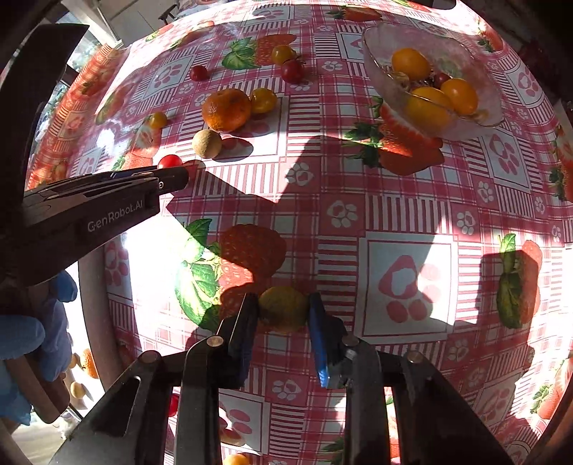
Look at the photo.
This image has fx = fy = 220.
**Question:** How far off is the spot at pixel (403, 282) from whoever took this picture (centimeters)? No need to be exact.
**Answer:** Around 12 cm.

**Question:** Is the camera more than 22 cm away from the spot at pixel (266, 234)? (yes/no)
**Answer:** No.

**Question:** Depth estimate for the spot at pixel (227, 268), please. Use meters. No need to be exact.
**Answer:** About 0.15 m from the camera.

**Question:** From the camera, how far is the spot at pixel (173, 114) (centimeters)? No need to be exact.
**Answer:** About 18 cm from the camera.

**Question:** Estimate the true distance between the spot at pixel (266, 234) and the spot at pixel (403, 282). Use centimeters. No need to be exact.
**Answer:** approx 9 cm

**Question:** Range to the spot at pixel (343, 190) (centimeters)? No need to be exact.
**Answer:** I'd estimate 14 cm.

